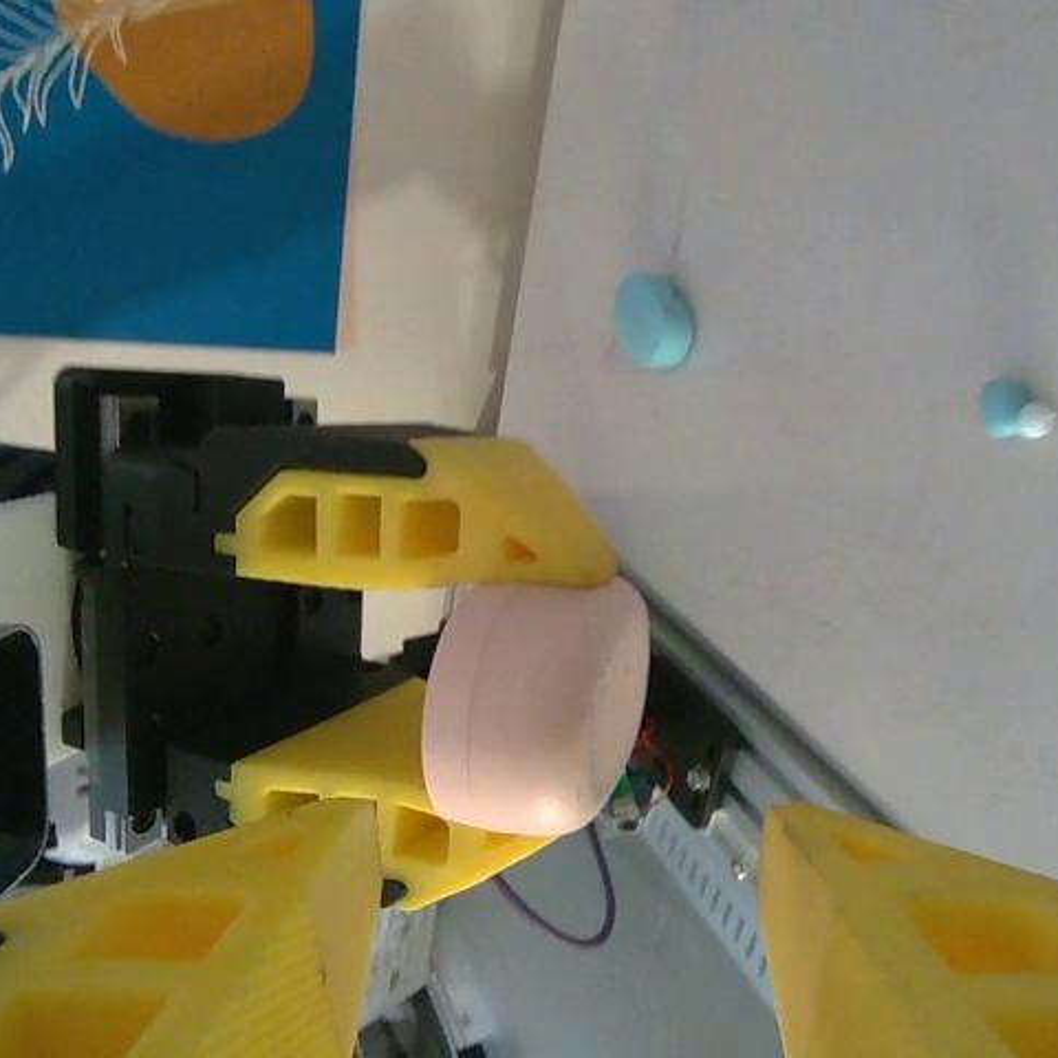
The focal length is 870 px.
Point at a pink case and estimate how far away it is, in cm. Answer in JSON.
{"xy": [534, 699], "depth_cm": 12.6}
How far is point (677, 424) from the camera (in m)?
0.50
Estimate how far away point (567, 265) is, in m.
0.61
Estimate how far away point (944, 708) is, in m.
0.35
